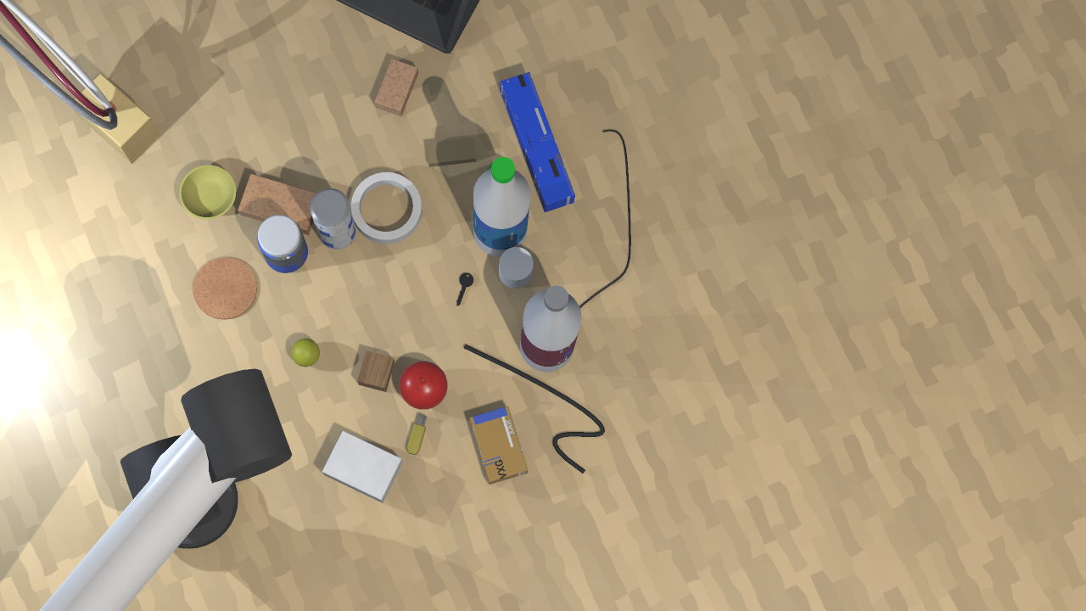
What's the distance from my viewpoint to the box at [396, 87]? It's 8.2 ft away.
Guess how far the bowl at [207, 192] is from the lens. Close to 8.1 ft.
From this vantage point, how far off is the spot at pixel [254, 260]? Close to 8.0 ft.
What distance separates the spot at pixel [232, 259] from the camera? Estimated at 8.0 ft.
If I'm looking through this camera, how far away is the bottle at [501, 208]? Close to 7.4 ft.
